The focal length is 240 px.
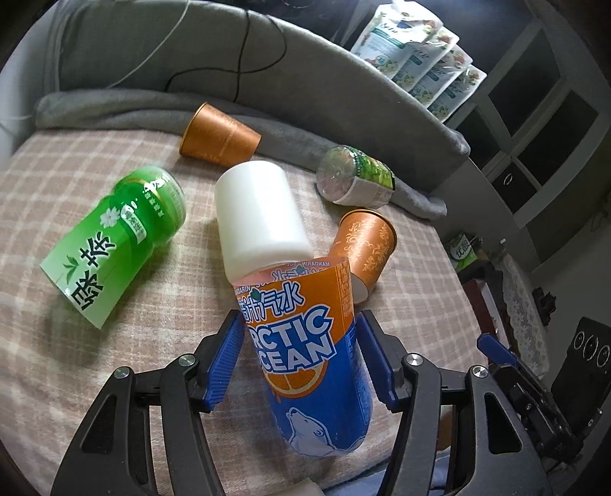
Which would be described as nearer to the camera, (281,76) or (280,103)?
(281,76)

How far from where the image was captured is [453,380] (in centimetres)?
6.5

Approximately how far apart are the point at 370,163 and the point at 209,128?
0.206 m

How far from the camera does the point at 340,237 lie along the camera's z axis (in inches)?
9.31

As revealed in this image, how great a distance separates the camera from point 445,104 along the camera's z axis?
1.356 feet

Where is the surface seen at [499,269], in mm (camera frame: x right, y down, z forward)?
(978, 81, 846)

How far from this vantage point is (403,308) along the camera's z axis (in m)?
0.281

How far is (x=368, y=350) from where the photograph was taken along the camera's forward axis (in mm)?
96

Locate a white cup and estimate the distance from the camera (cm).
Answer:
(256, 213), 16.7 cm

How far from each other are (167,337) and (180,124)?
0.270m

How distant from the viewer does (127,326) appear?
0.429 ft

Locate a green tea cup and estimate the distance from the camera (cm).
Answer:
(118, 240), 11.1 cm

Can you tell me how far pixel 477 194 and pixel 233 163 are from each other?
0.656 meters

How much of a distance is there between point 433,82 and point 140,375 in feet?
2.126

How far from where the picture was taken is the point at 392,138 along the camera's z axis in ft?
1.230

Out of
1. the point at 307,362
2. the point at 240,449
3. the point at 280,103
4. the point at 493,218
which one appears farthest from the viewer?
the point at 493,218

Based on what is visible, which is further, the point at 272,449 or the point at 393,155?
the point at 393,155

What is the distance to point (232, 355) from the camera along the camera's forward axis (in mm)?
97

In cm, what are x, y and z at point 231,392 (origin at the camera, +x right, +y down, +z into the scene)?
(-4.9, 10.0, 14.4)
